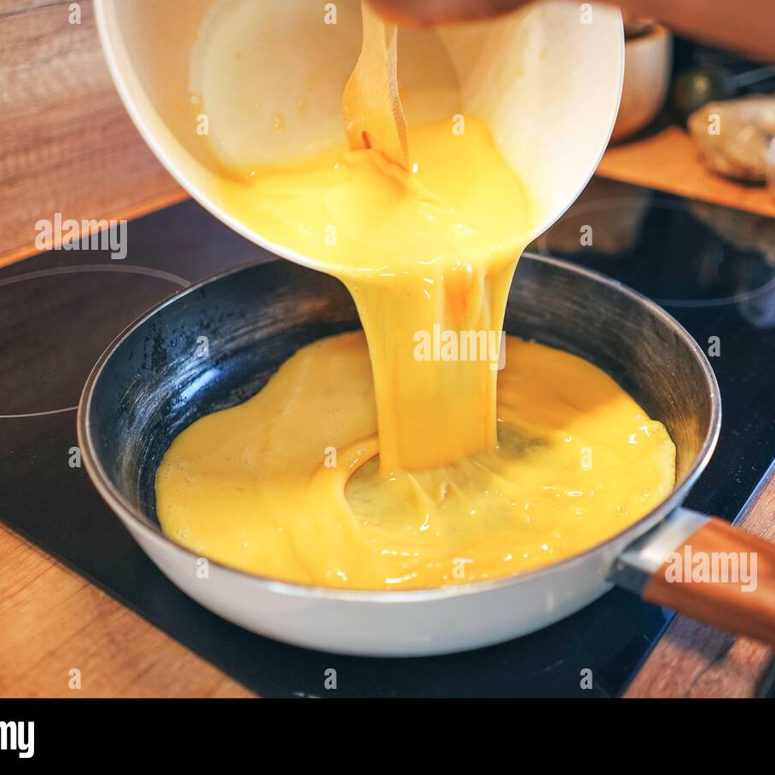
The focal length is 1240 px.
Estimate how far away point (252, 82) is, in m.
0.59
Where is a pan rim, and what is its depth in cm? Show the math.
Position in the image: (426, 592)
Endpoints: (89, 477), (710, 454)
Apparent span = sqrt((710 - 89)^2 + (477 - 454)^2) = 621 px
Physical span: about 23.5 cm
Depth = focal length * physical span / apparent span = 1240 * 23.5 / 621 = 46.9 cm
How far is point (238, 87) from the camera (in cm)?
58.8
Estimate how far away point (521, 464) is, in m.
0.61
